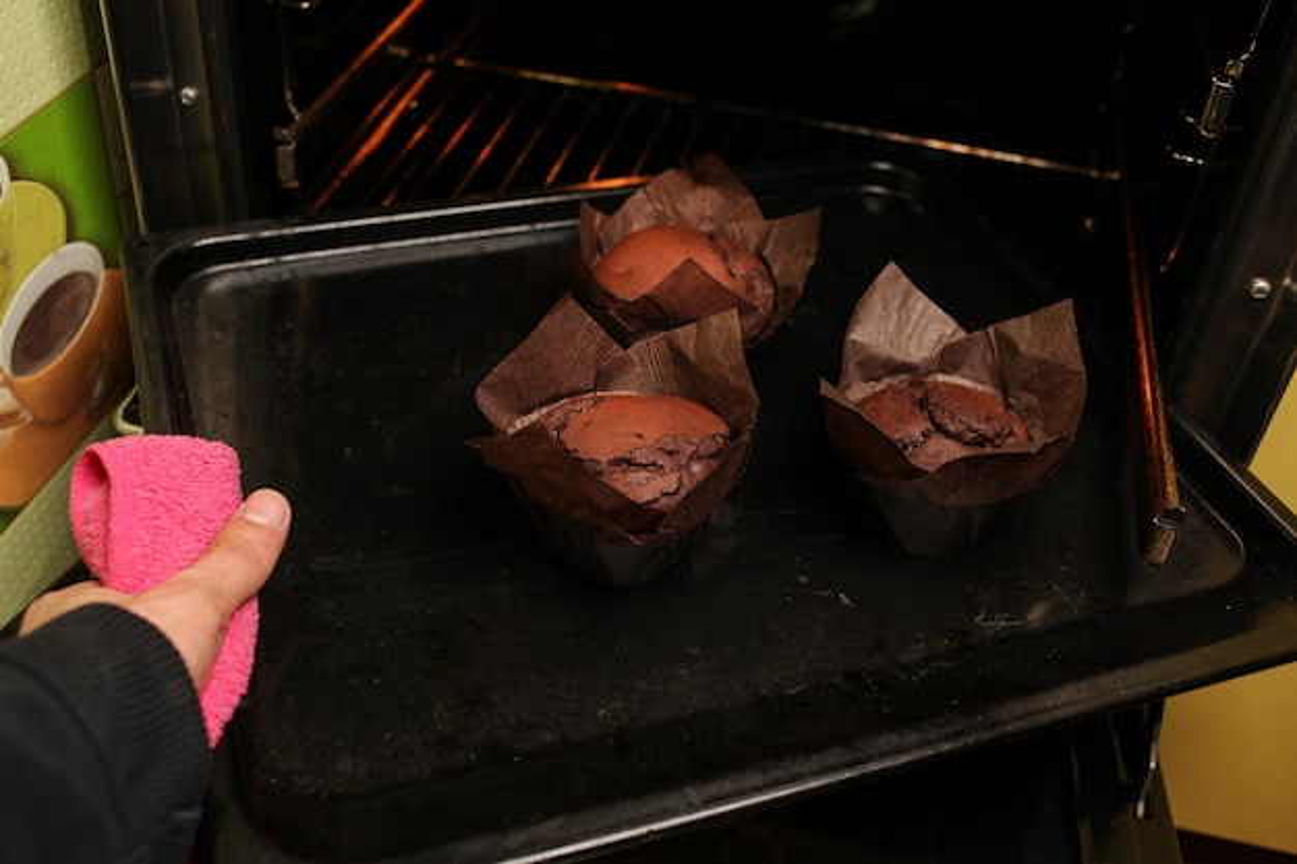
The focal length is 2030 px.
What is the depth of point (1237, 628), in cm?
82.2
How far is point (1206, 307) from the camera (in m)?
0.891
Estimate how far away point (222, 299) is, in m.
0.943
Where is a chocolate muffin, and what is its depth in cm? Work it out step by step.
Location: (641, 442)
Edge pixels: (537, 417), (717, 461)
Apparent span = √((717 − 537)² + (461 − 417)²) = 185 px
Physical span ≈ 7.4 cm
Distance from the camera = focal length × physical span / apparent span = 2030 × 7.4 / 185 = 81.2 cm
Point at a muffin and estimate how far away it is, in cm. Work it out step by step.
Location: (620, 438)
Edge pixels: (510, 485), (751, 378)
Apparent span = √((751 − 510)² + (485 − 378)²) = 264 px
Physical span ≈ 10.6 cm
Distance from the camera = focal length × physical span / apparent span = 2030 × 10.6 / 264 = 81.5 cm
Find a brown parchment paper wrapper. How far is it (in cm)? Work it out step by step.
Location: (968, 357)
Edge pixels: (889, 525), (1059, 301)
Apparent span = √((1059 − 889)² + (525 − 301)²) = 281 px
Physical span ≈ 11.9 cm
Distance from the camera = focal length × physical span / apparent span = 2030 × 11.9 / 281 = 86.0 cm
